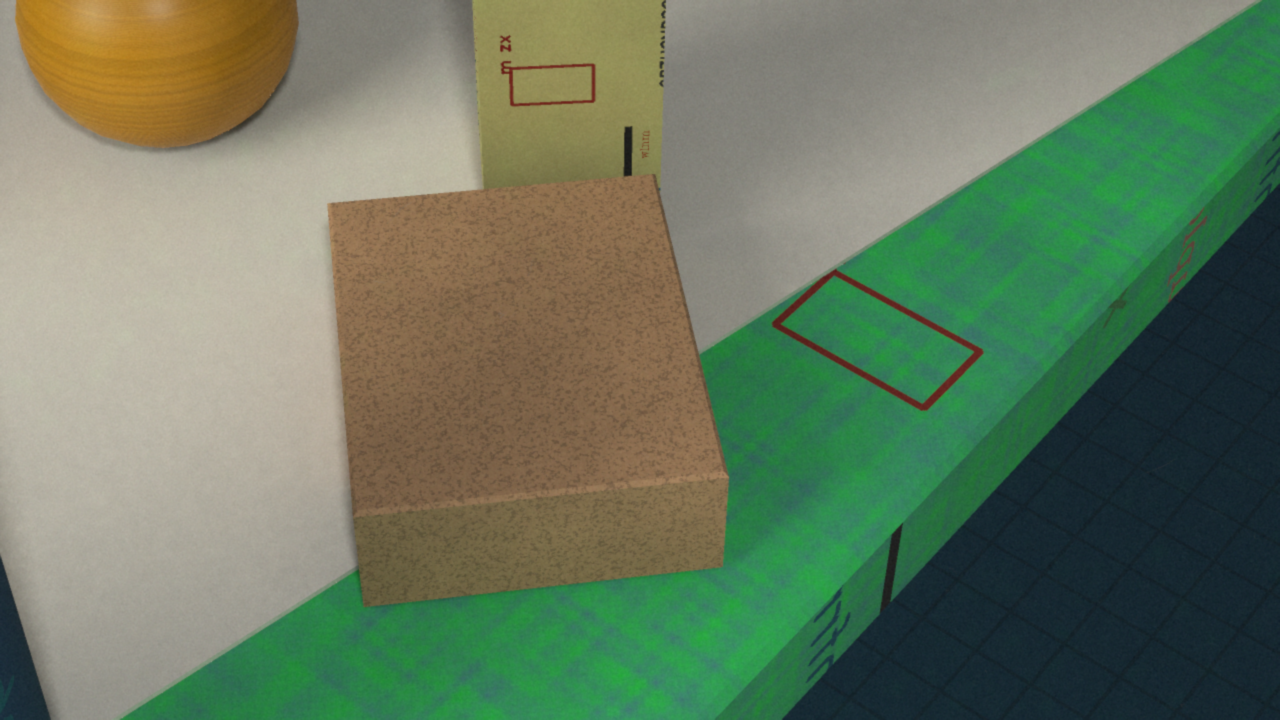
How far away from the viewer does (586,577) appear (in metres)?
0.397

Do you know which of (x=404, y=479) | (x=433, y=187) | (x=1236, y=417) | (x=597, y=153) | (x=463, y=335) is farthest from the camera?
(x=1236, y=417)

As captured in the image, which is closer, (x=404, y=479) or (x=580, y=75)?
(x=404, y=479)

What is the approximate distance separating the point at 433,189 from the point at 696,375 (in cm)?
10.2

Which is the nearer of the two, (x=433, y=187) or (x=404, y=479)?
(x=404, y=479)

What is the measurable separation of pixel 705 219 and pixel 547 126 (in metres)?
0.048

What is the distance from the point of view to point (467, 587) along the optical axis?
394mm

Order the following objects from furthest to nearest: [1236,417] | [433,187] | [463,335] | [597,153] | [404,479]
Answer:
[1236,417]
[433,187]
[597,153]
[463,335]
[404,479]

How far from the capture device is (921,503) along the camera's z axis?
0.418 meters

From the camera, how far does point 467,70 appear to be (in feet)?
1.651

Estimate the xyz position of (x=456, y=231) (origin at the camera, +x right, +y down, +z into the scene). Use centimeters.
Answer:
(-3.6, -2.5, 42.5)

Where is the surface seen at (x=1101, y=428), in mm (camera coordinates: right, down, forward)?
(351, 52, 1654)

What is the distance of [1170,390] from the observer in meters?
1.683

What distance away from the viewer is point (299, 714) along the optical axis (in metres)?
0.379

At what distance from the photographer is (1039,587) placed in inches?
60.85

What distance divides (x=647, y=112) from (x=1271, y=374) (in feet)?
4.438

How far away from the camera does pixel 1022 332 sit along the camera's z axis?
448 millimetres

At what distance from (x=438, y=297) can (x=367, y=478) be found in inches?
1.84

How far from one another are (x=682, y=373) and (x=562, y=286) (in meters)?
0.032

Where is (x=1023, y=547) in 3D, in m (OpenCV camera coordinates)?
(0.277, 0.135, 1.571)

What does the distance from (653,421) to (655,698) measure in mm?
49

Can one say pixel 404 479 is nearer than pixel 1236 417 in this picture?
Yes

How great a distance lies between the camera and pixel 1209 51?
0.515m
